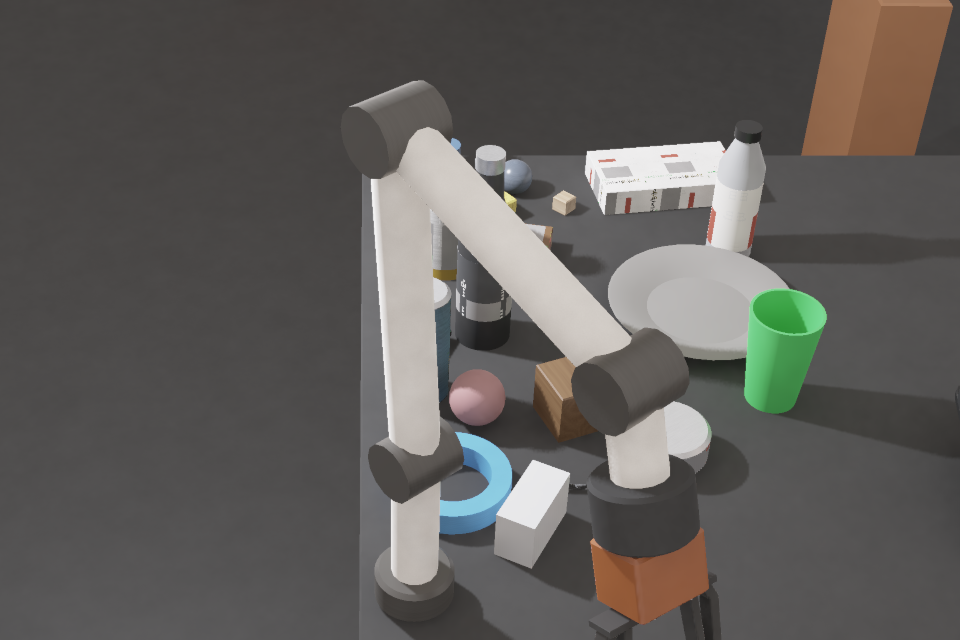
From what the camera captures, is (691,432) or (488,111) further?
(488,111)

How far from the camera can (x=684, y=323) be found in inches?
64.00

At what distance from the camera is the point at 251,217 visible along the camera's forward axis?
3.003 metres

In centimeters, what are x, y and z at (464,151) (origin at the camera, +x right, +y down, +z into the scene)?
(-3.4, -37.1, 323.0)

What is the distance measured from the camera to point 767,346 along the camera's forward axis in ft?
4.796

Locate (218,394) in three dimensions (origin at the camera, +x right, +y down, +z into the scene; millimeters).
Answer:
(-459, 131, 2576)

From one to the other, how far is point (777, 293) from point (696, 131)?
188.6cm

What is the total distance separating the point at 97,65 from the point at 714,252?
217.7cm

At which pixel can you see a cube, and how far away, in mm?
(564, 203), 1778 mm

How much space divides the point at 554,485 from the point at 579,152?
6.458ft

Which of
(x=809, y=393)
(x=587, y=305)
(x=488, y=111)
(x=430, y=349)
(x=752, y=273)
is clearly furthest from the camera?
(x=488, y=111)

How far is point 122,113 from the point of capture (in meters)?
3.302

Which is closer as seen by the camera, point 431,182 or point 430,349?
point 431,182

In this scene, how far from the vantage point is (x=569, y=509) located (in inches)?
55.19

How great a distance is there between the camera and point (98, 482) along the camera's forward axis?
7.867 ft

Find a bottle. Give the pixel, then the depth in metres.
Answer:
[738,191], 1.664 metres

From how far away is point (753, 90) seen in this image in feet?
11.450

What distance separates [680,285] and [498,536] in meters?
0.468

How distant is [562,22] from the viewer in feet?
12.227
